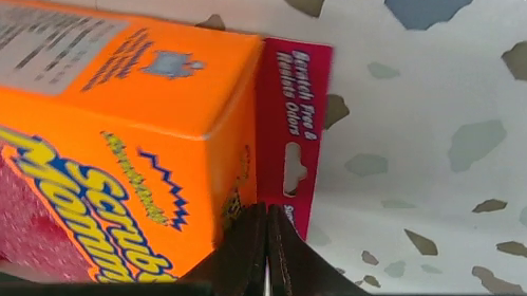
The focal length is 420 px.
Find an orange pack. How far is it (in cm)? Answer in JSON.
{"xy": [121, 114], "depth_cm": 8.8}
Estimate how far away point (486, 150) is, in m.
0.121
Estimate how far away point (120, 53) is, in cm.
10.3
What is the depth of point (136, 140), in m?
0.089
